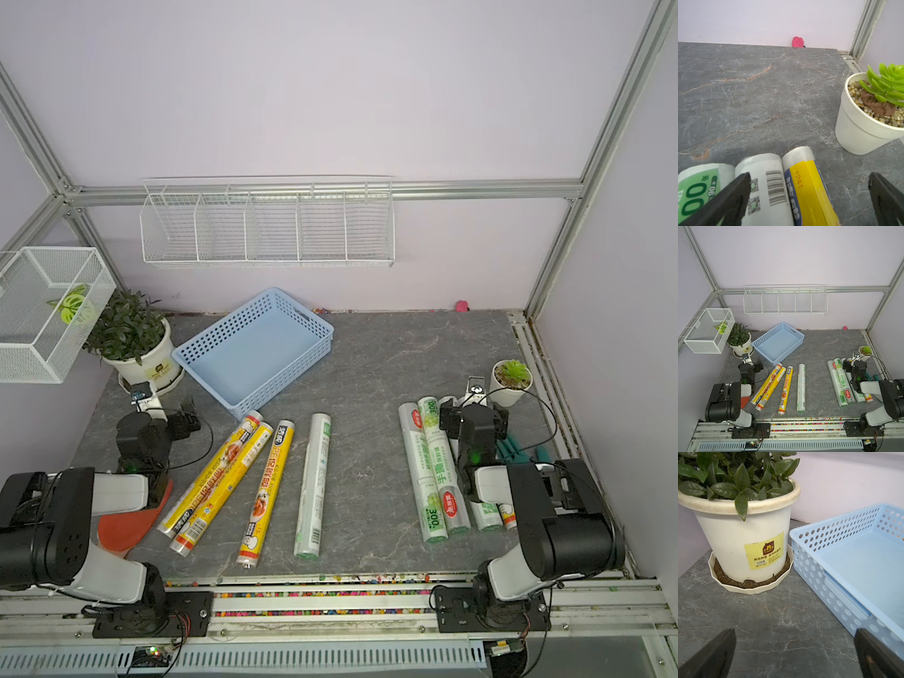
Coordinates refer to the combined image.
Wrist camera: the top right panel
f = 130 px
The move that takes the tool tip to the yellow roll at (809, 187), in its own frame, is 0.0 inches to the right, 1.1 inches down and 0.6 inches forward.
